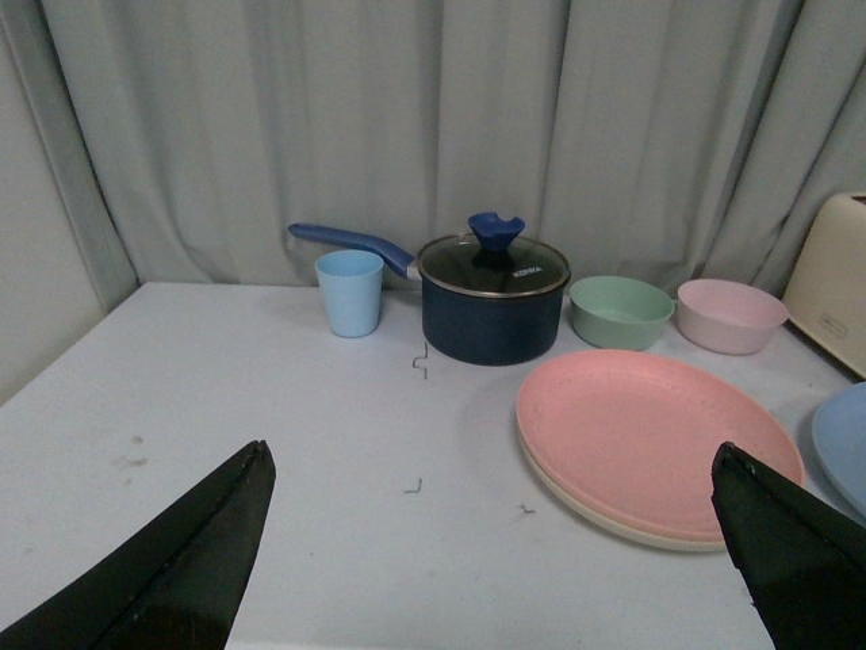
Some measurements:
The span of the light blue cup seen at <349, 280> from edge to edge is six centimetres.
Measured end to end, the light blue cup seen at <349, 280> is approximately ten centimetres.
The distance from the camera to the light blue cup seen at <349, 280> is fifty-eight centimetres.
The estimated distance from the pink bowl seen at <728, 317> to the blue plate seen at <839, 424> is twenty centimetres.
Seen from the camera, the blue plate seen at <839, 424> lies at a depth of forty-nine centimetres.
